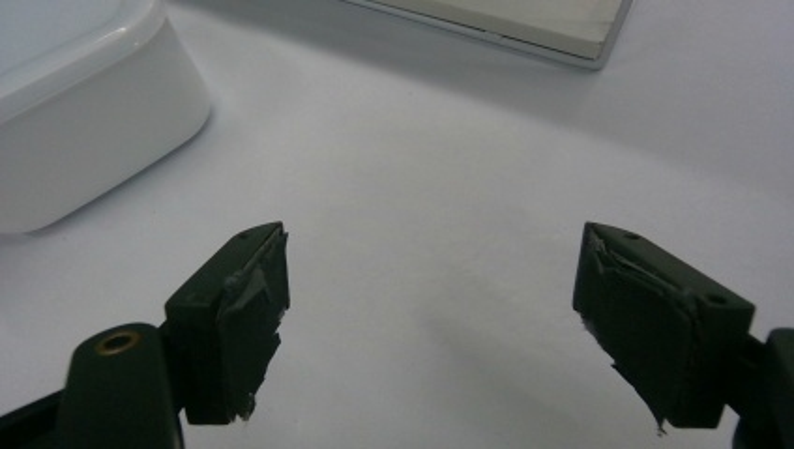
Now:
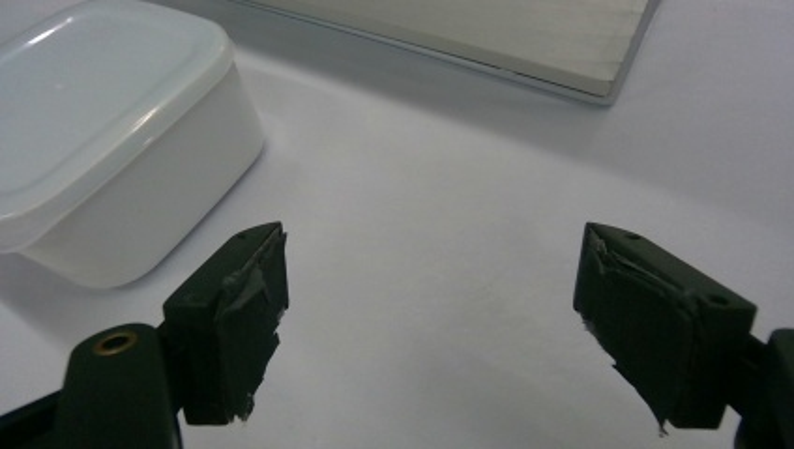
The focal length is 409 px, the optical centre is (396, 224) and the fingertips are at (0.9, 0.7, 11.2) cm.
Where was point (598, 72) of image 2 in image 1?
[587, 32]
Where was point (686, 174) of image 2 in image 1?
[679, 141]
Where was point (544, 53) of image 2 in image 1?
[530, 13]
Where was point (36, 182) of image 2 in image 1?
out of view
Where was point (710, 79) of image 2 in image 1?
[704, 40]
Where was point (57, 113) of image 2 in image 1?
out of view
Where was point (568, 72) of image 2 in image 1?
[556, 33]
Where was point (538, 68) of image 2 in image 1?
[524, 29]
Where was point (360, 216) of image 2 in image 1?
[326, 188]
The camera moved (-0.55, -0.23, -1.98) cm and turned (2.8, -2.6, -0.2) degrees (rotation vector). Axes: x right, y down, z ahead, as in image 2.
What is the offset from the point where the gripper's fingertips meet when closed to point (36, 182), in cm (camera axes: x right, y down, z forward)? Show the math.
Match in image 1: out of view, so can't triangulate
Depth ~ 13.8 cm
Right of the camera ~ -12.3 cm
Down from the camera ~ -1.4 cm
Offset = (right, down, depth) - fingertips = (-12.3, -1.4, 13.8) - (0.9, 0.7, 11.2) = (-13.2, -2.1, 2.6) cm
Between the fingers? no
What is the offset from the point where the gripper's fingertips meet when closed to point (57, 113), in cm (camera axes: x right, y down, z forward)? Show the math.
Match in image 1: out of view, so can't triangulate
Depth ~ 15.9 cm
Right of the camera ~ -13.4 cm
Down from the camera ~ -4.4 cm
Offset = (right, down, depth) - fingertips = (-13.4, -4.4, 15.9) - (0.9, 0.7, 11.2) = (-14.3, -5.1, 4.7) cm
Between the fingers? no
